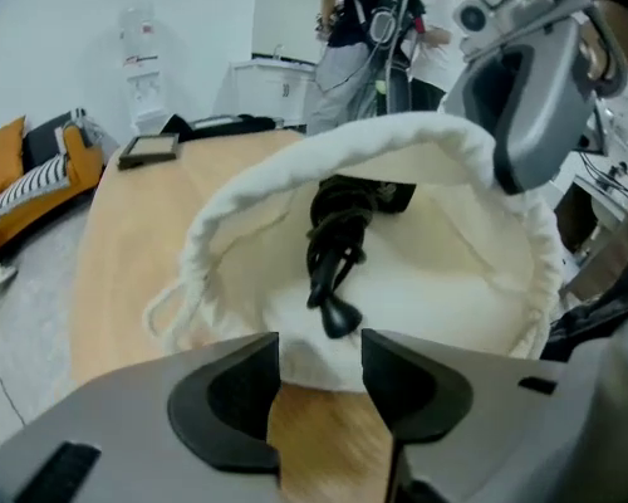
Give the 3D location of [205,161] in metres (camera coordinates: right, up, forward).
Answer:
(-0.197, 0.160, 0.296)

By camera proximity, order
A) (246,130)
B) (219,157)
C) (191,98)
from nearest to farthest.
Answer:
(219,157) < (246,130) < (191,98)

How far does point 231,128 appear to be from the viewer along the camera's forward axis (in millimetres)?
427

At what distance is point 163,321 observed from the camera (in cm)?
11.7

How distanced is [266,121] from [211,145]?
19.9 cm

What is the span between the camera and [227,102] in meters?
1.485

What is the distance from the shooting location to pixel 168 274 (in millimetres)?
140

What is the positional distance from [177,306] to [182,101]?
200.4cm

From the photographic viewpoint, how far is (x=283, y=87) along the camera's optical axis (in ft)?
4.596

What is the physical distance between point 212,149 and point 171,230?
0.864ft

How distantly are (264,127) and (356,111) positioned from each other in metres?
0.649

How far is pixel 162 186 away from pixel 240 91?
186.1 cm

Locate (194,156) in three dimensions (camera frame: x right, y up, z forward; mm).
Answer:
(-233, 181, 309)

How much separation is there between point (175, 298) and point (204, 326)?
3.5 centimetres

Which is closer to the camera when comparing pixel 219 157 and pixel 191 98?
pixel 219 157

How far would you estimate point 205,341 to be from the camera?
0.115 metres

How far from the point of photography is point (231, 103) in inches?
59.82

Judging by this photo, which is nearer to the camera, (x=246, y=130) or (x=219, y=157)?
(x=219, y=157)

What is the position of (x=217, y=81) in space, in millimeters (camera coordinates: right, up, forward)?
(-910, 1568, 1281)

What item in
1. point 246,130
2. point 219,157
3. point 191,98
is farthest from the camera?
point 191,98

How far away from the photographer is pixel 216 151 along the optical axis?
1.096 feet

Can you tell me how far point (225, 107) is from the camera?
150.1cm
